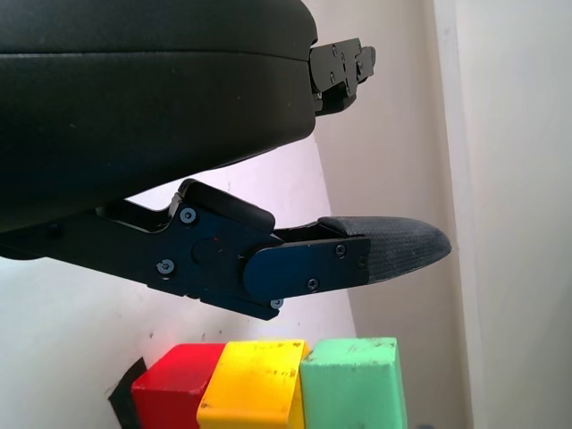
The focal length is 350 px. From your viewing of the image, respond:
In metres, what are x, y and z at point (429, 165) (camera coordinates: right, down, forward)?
(0.177, -0.058, 0.429)

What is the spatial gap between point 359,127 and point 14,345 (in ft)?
1.31

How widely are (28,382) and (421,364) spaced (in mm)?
540

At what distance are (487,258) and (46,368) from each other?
1.578 feet

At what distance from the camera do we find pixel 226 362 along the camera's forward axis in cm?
16.9

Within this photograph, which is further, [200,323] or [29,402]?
[200,323]

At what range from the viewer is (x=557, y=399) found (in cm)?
49.5

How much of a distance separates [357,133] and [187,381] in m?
0.36

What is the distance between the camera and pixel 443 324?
19.84 inches

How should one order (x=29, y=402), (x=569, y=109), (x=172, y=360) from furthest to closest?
(x=569, y=109) → (x=172, y=360) → (x=29, y=402)

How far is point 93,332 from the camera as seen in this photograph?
0.15 meters

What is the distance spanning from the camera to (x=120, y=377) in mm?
163

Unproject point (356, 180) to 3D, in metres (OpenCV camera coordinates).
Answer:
(0.093, -0.043, 0.462)

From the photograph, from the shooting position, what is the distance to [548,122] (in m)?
0.39

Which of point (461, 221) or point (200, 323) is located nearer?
point (200, 323)

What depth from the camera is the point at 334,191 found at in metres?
0.47

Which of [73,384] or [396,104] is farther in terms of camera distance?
[396,104]

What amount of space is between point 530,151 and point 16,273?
1.569 feet

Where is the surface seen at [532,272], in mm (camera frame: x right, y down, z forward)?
(317, 76, 446)

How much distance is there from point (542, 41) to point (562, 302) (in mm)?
319

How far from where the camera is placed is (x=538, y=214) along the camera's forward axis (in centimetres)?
42.1

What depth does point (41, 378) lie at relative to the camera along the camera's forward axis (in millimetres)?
132

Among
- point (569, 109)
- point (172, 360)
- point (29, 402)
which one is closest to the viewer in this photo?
point (29, 402)
